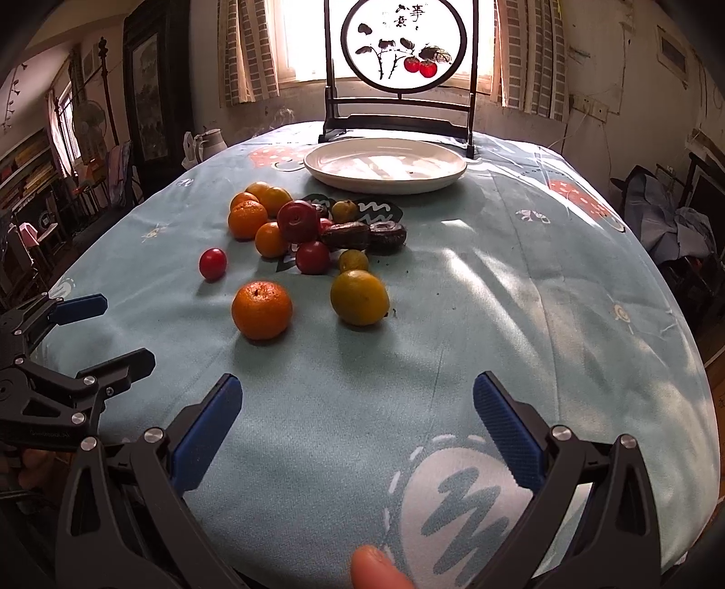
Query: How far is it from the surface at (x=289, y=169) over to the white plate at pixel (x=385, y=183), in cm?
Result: 23.2
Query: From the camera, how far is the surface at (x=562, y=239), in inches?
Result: 10.5
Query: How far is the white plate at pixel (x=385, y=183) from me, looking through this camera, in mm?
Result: 309
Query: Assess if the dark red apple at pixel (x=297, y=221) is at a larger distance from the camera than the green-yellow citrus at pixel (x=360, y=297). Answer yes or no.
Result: yes
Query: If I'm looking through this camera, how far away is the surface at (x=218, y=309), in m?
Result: 0.215
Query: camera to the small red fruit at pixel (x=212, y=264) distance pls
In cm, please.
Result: 23.5
